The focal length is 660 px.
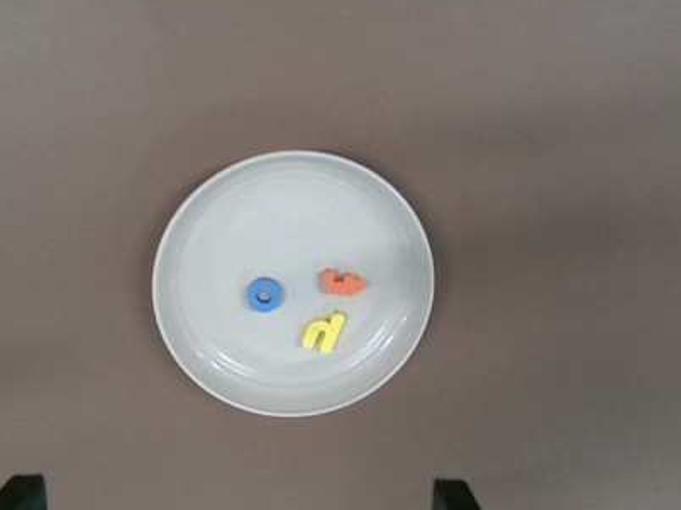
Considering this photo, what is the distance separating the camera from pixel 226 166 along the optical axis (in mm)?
450

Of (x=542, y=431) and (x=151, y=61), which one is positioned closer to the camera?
(x=151, y=61)

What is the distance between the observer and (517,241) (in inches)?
19.49

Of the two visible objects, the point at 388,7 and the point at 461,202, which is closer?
the point at 388,7

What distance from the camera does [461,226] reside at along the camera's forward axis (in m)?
0.49

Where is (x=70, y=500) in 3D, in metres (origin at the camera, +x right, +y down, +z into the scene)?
(-0.219, 0.199, 0.513)

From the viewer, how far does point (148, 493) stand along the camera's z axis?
52.0cm

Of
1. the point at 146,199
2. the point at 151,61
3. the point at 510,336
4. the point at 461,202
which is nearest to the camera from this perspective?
the point at 151,61

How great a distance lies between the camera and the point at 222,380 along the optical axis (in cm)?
48.2

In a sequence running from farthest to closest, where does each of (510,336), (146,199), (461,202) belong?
(510,336) → (461,202) → (146,199)

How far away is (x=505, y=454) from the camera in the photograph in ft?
1.81

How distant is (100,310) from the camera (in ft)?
1.54

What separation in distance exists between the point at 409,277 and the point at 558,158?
135 millimetres

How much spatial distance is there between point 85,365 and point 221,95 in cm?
22.5

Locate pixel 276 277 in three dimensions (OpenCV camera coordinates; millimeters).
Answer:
(-47, 16, 477)

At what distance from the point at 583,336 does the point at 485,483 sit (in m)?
0.15

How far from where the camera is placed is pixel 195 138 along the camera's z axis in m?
0.44

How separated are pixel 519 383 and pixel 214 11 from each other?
361mm

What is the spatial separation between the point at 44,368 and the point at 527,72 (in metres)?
0.41

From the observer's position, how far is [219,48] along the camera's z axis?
425 millimetres

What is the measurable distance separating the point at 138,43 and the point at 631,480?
1.726 ft

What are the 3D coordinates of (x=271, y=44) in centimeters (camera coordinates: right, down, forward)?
(-4.5, -13.8, 42.9)
